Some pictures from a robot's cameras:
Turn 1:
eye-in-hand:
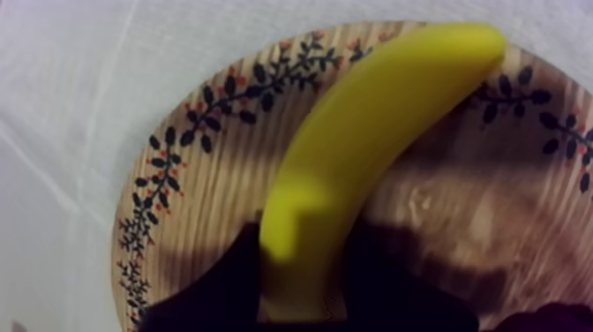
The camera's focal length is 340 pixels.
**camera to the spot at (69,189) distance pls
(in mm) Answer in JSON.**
{"result_mm": 201}

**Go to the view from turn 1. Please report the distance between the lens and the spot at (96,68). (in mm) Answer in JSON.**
{"result_mm": 180}

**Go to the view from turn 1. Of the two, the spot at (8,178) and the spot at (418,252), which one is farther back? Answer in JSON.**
{"result": "spot at (8,178)"}

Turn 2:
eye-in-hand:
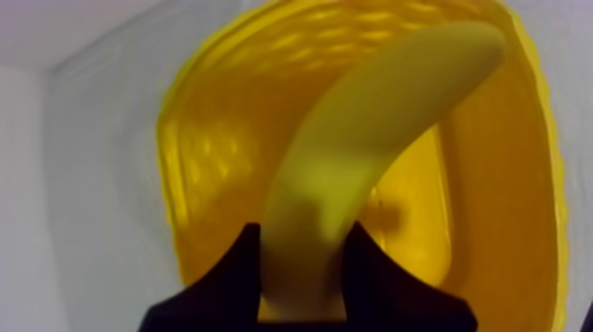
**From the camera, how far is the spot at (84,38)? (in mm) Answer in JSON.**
{"result_mm": 338}

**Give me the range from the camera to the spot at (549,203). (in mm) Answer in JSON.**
{"result_mm": 209}

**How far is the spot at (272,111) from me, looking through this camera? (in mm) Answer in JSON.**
{"result_mm": 238}

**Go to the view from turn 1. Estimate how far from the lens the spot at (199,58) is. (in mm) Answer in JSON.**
{"result_mm": 154}

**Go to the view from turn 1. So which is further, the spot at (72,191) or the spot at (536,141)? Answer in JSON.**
{"result": "spot at (72,191)"}

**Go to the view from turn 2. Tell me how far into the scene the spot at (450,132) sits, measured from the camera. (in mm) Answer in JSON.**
{"result_mm": 238}

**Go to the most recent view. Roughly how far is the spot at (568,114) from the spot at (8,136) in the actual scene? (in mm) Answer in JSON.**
{"result_mm": 656}

